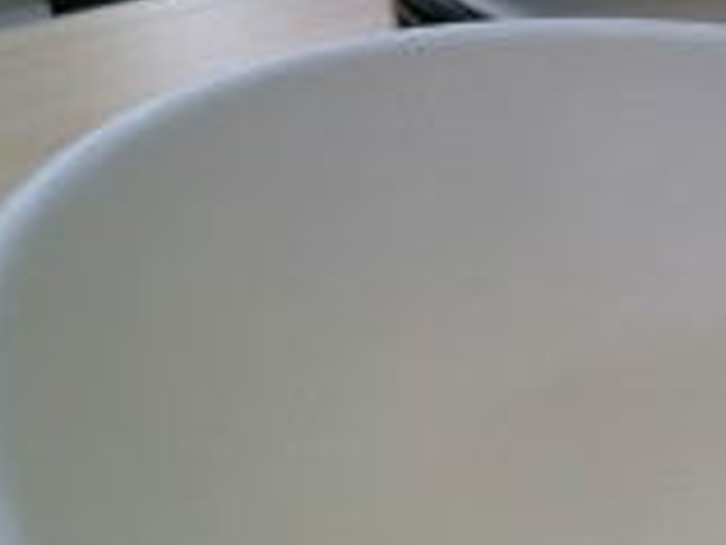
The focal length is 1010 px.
**Question:** Depth estimate for the spot at x=723, y=348, please. Tell me briefly.
**Answer:** The camera is separated from the spot at x=723, y=348 by 9.3 centimeters.

**Question:** In this picture, how far from the camera is the spot at x=663, y=357? Tell me briefly.
**Answer:** The camera sees the spot at x=663, y=357 at a depth of 9.5 centimeters.

**Question:** From the viewpoint of this shot, is the spot at x=547, y=348 under 15 centimeters away?
**Answer:** yes

**Question:** Guess how far the spot at x=566, y=311 is from the lens. Tell me briefly.
**Answer:** The distance between the lens and the spot at x=566, y=311 is 9.5 centimeters.

**Question:** Find the distance between the spot at x=473, y=385 and the camera. Tell me briefly.
**Answer:** Measured from the camera, the spot at x=473, y=385 is 9.6 centimeters away.

